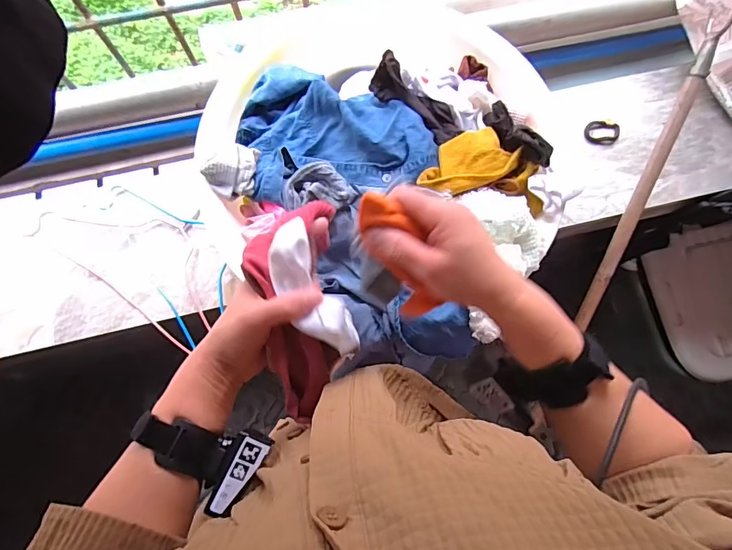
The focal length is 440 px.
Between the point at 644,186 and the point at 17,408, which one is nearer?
the point at 644,186

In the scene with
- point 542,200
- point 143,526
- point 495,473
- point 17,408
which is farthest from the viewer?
point 17,408

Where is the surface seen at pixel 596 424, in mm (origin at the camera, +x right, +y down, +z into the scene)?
(170, 110, 324)

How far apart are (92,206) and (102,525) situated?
55.6 cm

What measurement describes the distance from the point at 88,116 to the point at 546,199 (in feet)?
2.247

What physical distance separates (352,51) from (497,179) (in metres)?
0.338

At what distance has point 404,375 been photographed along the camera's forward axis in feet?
1.300

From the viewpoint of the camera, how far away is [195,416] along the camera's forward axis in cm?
35.8

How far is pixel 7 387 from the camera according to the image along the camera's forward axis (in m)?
1.252

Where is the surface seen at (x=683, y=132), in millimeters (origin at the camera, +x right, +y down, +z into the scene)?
(548, -245, 759)

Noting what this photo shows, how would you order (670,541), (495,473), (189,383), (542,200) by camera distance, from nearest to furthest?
(670,541)
(495,473)
(189,383)
(542,200)

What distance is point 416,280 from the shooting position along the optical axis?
0.341 metres

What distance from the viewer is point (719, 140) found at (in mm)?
749

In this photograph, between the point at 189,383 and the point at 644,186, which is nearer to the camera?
the point at 189,383

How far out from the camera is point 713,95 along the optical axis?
75.1 centimetres

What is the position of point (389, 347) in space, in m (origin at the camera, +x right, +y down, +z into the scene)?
(0.029, 0.086, 0.528)

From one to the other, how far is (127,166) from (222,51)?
0.242 m

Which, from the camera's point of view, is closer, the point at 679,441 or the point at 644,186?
the point at 679,441

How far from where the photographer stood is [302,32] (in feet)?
2.253

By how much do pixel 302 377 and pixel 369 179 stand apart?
0.926ft

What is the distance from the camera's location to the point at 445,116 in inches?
22.64

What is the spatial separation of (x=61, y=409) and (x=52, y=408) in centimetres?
2.5

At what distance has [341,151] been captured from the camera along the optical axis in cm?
58.2
